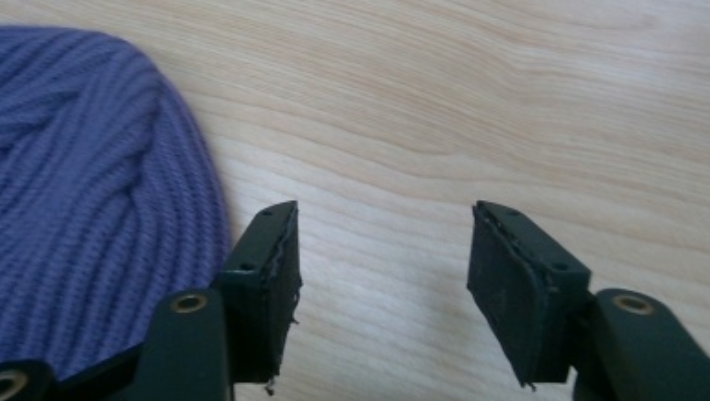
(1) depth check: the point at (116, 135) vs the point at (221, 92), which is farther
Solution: The point at (221, 92).
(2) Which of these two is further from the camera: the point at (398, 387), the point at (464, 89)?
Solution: The point at (464, 89).
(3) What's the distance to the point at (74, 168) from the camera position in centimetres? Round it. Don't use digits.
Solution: Twelve centimetres.
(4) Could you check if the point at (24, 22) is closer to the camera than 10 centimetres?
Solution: No.
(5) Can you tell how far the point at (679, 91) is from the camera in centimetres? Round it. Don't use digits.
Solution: Sixteen centimetres.
